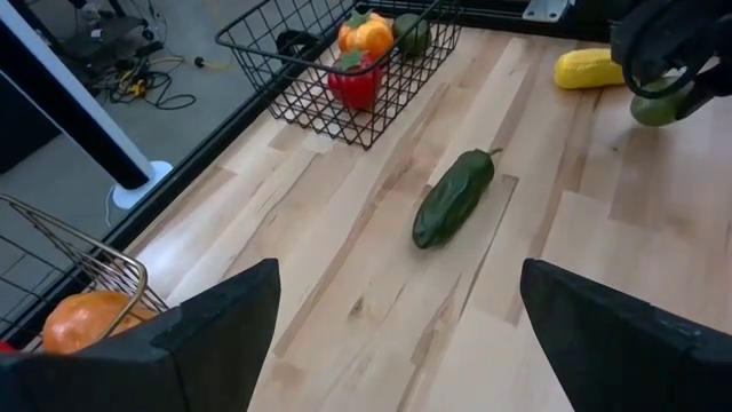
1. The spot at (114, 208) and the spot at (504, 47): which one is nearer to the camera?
the spot at (504, 47)
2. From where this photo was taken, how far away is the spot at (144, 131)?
about 213.6 centimeters
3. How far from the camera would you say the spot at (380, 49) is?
about 50.3 centimeters
